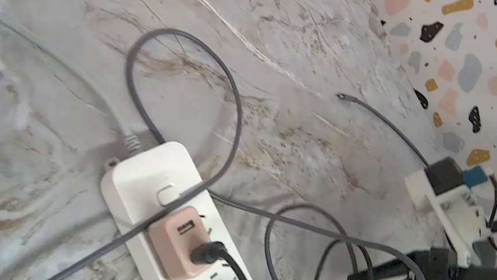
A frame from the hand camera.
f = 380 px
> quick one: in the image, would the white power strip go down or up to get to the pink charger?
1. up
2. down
2
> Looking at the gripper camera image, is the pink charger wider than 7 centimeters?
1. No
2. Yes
1
